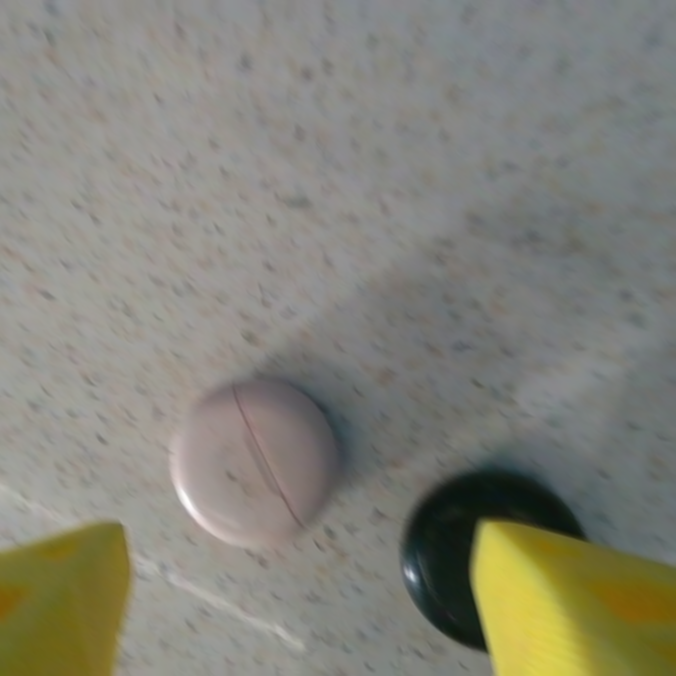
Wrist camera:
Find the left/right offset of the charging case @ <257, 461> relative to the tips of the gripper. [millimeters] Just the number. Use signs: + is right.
-11
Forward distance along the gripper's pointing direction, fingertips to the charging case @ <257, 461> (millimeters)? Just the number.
55
